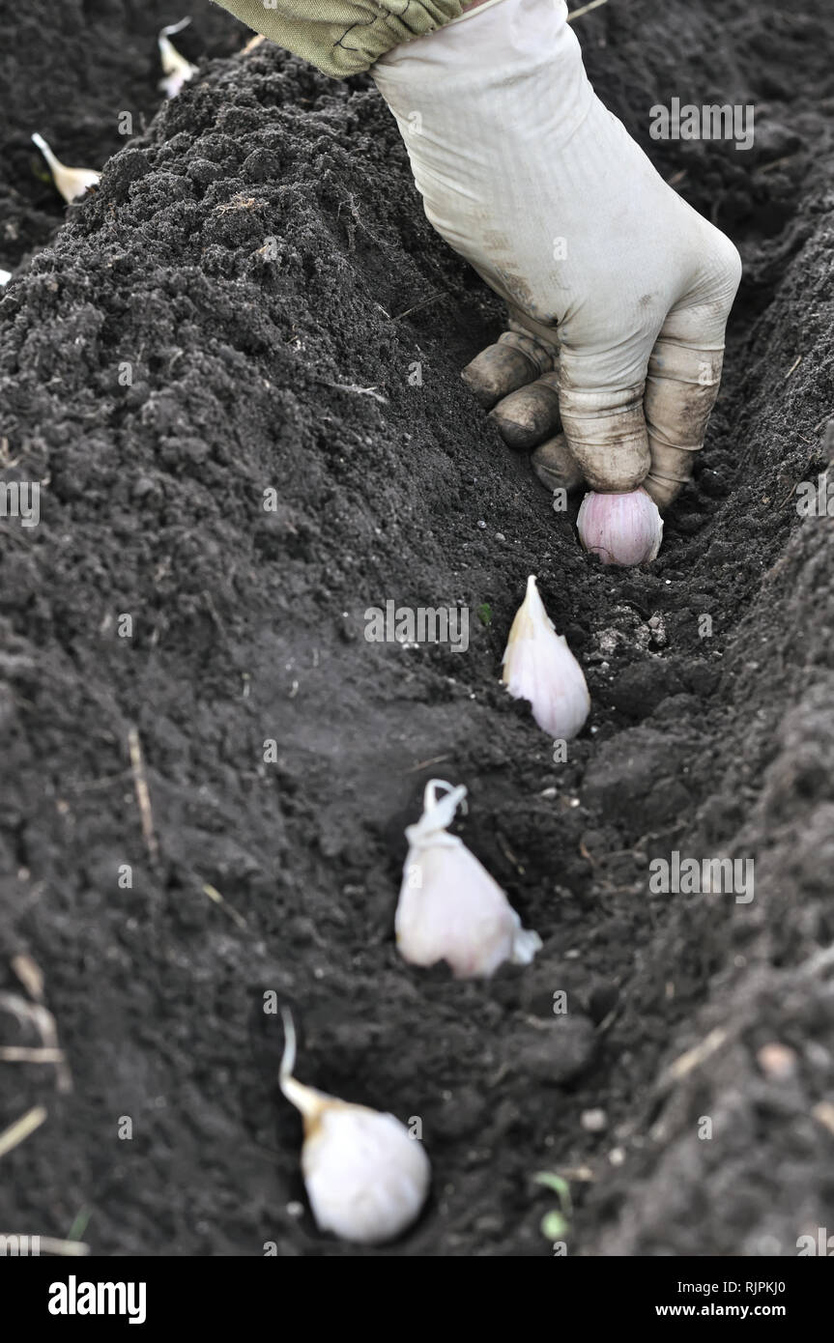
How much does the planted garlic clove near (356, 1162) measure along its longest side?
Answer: 4.6 centimetres.
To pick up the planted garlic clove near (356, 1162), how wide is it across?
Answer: 2.1 centimetres.
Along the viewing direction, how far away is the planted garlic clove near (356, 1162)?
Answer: 32.7 centimetres.
